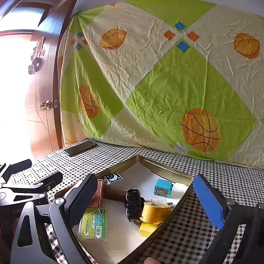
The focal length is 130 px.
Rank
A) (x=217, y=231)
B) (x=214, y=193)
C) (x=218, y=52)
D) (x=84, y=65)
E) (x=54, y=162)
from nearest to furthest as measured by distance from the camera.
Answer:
1. (x=214, y=193)
2. (x=217, y=231)
3. (x=218, y=52)
4. (x=54, y=162)
5. (x=84, y=65)

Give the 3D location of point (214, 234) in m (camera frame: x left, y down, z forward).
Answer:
(-0.159, 0.204, 0.141)

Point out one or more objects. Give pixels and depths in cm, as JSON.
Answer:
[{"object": "blue bear block", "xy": [162, 190], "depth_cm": 26.3}, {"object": "green-labelled case", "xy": [93, 224], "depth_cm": 16.5}, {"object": "yellow roll", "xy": [155, 212], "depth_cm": 16.7}, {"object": "black phone", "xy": [80, 148], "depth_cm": 54.4}, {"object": "black toothed wheel", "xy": [132, 203], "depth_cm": 21.0}, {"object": "gold tin box", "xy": [163, 169], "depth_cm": 33.7}]

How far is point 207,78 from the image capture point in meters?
0.34

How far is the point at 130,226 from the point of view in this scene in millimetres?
191

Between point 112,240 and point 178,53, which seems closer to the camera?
point 112,240

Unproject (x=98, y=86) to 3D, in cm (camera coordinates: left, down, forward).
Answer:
(15.8, -21.0, 53.5)

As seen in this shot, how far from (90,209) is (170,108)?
0.39 meters

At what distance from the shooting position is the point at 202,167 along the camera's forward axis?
1.280 feet

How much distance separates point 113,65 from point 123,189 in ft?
1.52

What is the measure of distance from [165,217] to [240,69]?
1.642 ft

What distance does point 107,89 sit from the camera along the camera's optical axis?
0.53m

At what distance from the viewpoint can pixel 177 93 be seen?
1.304 feet

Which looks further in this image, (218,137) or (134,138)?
(134,138)

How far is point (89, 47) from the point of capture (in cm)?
51.1

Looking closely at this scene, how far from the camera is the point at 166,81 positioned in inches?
15.76

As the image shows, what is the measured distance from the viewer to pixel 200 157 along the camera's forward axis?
0.43 meters

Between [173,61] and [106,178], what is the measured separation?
427 millimetres
